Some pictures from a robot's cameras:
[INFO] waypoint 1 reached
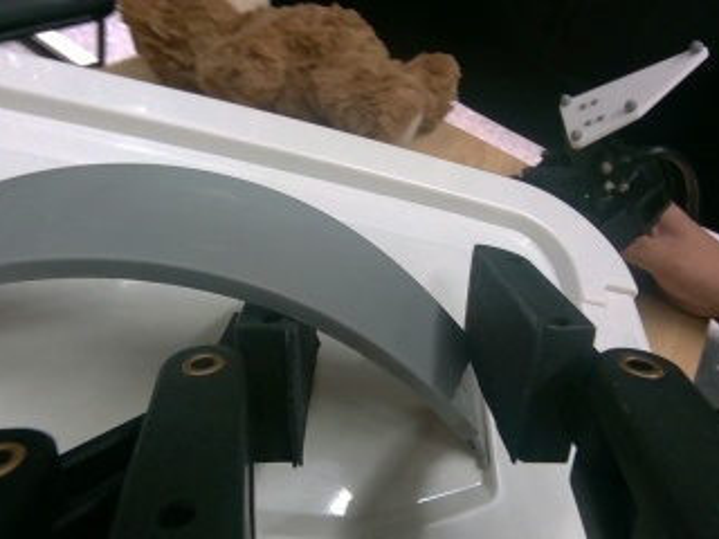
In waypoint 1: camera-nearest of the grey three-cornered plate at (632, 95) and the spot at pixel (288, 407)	The spot at pixel (288, 407).
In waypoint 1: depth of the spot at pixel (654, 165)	0.314 m.
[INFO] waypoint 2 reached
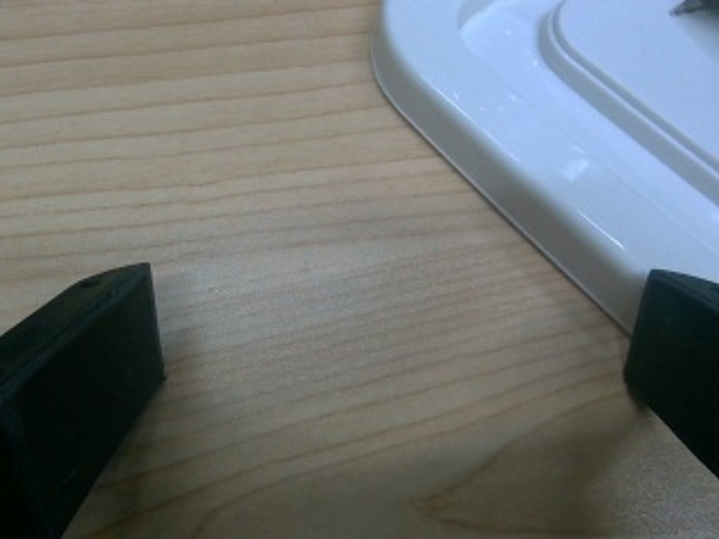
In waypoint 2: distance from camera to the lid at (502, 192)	0.113 m.
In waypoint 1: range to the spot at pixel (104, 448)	0.063 m.
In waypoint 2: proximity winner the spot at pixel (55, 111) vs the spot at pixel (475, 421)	The spot at pixel (475, 421).
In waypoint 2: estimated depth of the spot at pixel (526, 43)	0.129 m.
